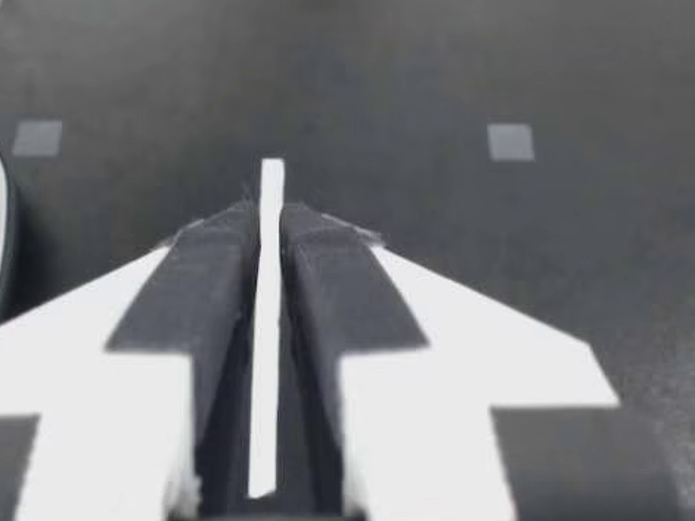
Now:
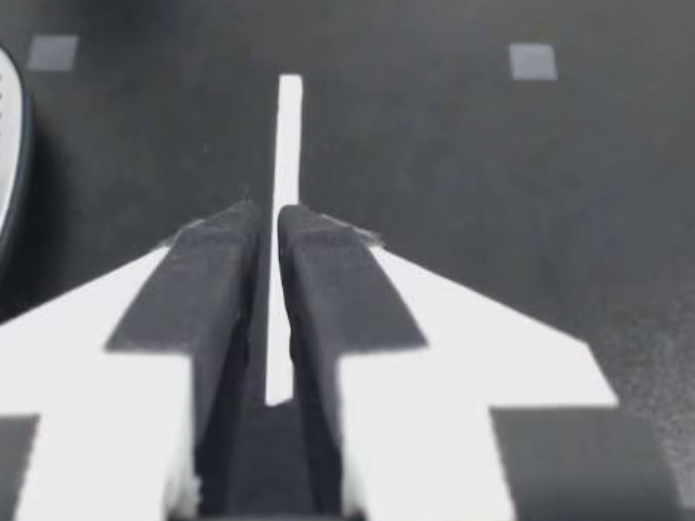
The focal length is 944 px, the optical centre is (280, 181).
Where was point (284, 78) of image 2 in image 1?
[265, 161]
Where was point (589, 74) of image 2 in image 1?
[566, 153]
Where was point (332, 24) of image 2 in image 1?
[313, 106]
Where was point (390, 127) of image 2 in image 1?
[371, 210]
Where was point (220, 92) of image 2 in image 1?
[203, 176]
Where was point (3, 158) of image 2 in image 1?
out of view
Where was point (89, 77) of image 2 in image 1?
[74, 162]
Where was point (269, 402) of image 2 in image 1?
[254, 493]
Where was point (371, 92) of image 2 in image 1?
[352, 174]
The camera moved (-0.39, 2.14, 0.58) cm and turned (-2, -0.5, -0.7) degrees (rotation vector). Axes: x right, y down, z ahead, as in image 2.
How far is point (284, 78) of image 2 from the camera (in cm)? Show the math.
Match in image 1: (265, 161)
Lens distortion: small
Without the rotation = (265, 161) rotated by (2, 0.5, 0.7) degrees = (274, 128)
Parallax in y = 128 - 78 = 50 px
Pixels from centre = 128 - 181 = -53 px
Depth = (focal length * move down - pixels from centre * move ahead) / parallax = (944 * 2.14 - (-53) * 0.58) / 50 = (2020.16 - (-30.74)) / 50 = 2050.9 / 50 = 41.0 cm
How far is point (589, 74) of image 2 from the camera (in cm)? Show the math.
Match in image 1: (566, 153)
Lens distortion: small
Without the rotation = (566, 153) rotated by (2, 0.5, 0.7) degrees = (576, 123)
Parallax in y = 123 - 74 = 49 px
Pixels from centre = 123 - 181 = -58 px
Depth = (focal length * move down - pixels from centre * move ahead) / parallax = (944 * 2.14 - (-58) * 0.58) / 49 = (2020.16 - (-33.64)) / 49 = 2053.8 / 49 = 41.9 cm
